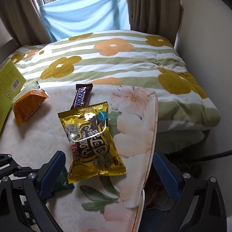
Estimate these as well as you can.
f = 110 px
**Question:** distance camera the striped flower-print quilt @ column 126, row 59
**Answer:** approximately 574 millimetres

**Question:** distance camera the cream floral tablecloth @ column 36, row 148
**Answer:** approximately 171 millimetres

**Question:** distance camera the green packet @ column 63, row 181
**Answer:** approximately 132 millimetres

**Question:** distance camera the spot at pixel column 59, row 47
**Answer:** approximately 753 millimetres

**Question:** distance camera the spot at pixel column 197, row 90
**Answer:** approximately 352 millimetres

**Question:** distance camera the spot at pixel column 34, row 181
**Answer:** approximately 54 millimetres

